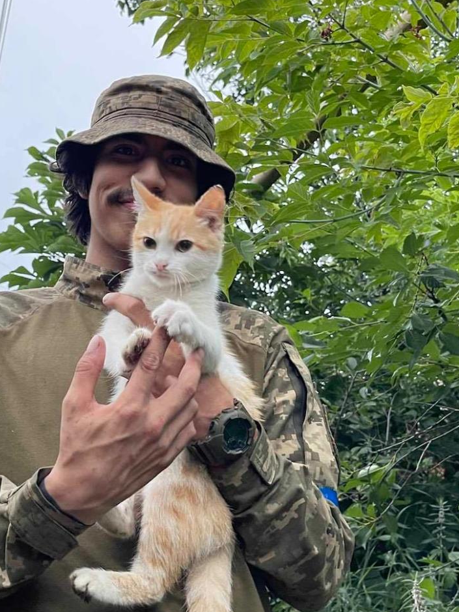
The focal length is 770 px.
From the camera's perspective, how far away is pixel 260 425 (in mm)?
1867

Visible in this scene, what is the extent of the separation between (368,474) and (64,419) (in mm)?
2317

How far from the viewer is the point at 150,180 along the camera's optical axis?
7.85 feet

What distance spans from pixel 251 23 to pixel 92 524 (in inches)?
67.7

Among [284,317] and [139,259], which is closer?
[139,259]

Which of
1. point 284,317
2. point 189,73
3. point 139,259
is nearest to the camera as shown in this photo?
point 139,259

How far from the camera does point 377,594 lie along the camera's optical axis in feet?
13.2

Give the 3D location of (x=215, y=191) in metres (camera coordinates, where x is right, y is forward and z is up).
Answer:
(-0.04, 2.40, 0.36)

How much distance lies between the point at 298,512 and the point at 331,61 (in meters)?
1.63

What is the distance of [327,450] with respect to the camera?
217cm

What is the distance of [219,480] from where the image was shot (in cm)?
184

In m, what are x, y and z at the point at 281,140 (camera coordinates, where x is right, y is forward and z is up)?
(0.21, 3.08, 0.66)

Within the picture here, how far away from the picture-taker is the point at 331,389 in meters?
4.73

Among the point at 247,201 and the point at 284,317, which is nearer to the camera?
the point at 247,201

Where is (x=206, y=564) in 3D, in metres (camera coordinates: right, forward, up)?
(-0.06, 2.02, -0.66)

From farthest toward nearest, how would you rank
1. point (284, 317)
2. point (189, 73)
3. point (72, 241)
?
point (284, 317), point (72, 241), point (189, 73)

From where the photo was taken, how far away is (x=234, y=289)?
4.76m

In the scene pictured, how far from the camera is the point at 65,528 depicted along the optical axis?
1.56m

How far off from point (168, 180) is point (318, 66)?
2.49 feet

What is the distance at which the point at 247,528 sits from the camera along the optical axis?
187 centimetres

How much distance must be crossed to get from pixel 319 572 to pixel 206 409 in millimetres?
477

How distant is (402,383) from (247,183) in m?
1.44

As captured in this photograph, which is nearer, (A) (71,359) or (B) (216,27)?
(A) (71,359)
